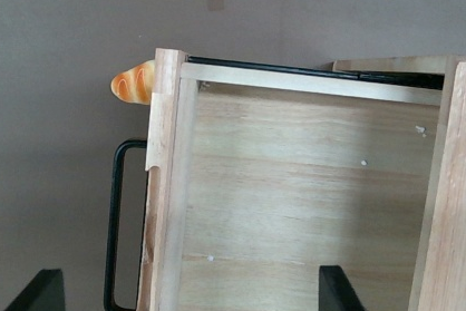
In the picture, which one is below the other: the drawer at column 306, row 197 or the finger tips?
the finger tips
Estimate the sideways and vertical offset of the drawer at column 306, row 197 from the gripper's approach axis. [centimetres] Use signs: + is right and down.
+9.8, +7.3
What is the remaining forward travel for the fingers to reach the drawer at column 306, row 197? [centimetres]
25.8
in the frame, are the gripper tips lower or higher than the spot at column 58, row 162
lower
